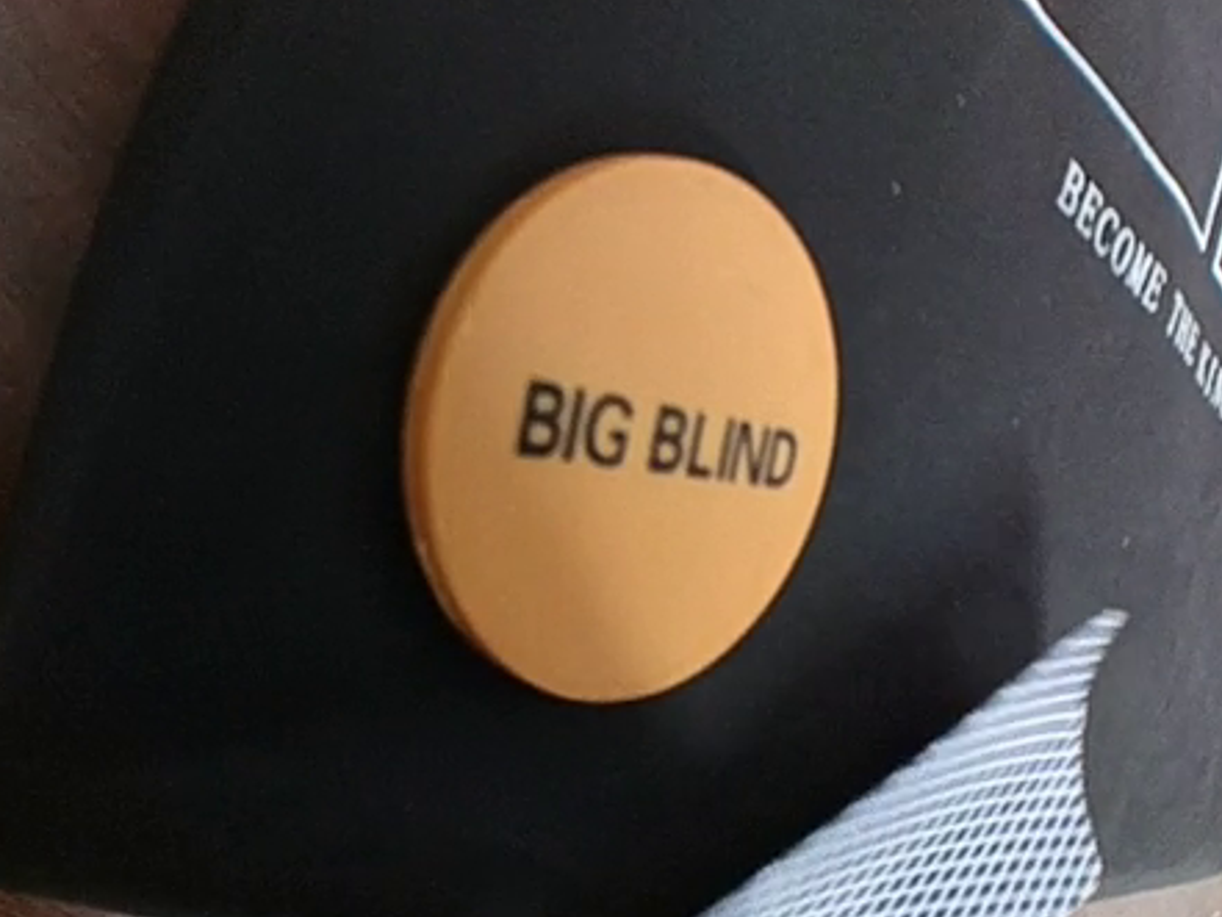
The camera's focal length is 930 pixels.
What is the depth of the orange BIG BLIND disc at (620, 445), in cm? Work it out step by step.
Real size ≈ 4.8 cm
Edges: (620, 156), (620, 699)
Size in pixels = 699 − 156 = 543 px
Distance from the camera = focal length × real size ÷ size in pixels = 930 × 4.8 ÷ 543 = 8.2 cm
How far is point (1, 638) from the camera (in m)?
0.07
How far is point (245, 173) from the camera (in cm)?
6.4
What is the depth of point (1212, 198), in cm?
13.3
